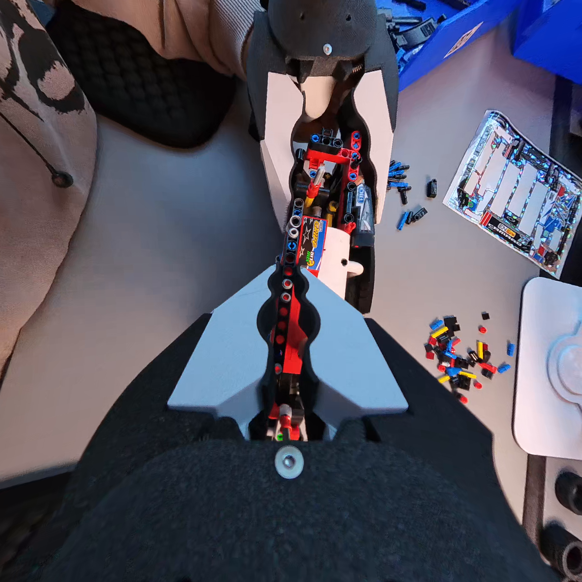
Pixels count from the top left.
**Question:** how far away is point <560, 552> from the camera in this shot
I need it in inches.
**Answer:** 11.0 inches

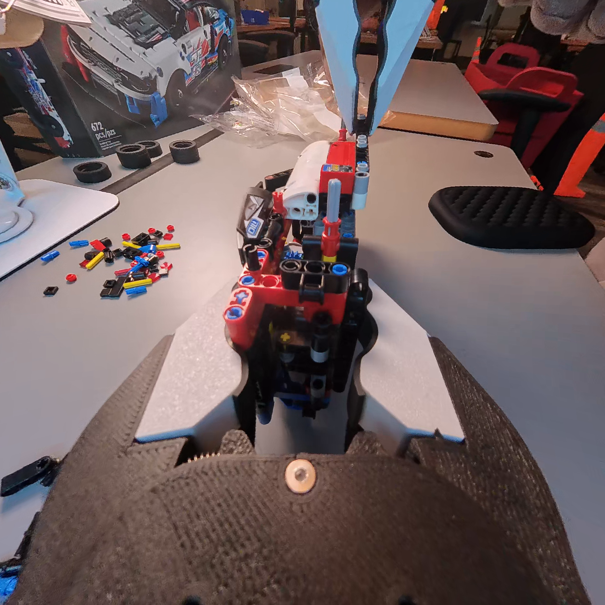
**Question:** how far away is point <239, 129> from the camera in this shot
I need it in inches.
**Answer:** 19.5 inches

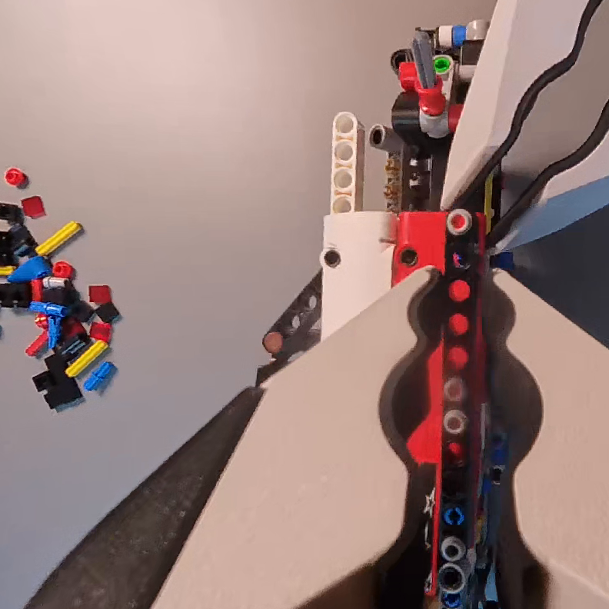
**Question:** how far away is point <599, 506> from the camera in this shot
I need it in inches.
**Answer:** 2.7 inches

